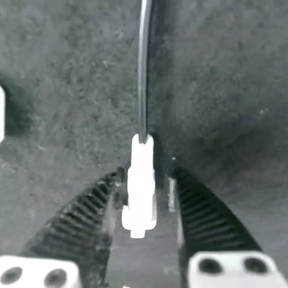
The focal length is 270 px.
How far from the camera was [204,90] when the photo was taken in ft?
0.303

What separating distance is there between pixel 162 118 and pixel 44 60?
1.80 inches

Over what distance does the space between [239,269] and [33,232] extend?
0.134 metres

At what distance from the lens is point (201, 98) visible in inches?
3.71

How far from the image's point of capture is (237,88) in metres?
0.090

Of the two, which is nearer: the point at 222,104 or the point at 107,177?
the point at 222,104

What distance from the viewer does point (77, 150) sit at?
119 millimetres

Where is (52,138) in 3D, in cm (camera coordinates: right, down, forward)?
(-3.9, -0.2, 11.7)

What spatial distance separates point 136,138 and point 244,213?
66 millimetres

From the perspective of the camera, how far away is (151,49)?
0.281 ft

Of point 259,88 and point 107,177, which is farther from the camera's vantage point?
point 107,177

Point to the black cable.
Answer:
(145, 66)

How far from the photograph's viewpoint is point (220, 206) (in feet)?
0.328

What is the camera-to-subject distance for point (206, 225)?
0.092m

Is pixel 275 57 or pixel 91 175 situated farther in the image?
pixel 91 175

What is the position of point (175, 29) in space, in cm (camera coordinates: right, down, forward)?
(0.9, -3.4, 8.1)

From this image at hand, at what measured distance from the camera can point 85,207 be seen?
103 mm

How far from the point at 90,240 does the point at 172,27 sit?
0.071 m
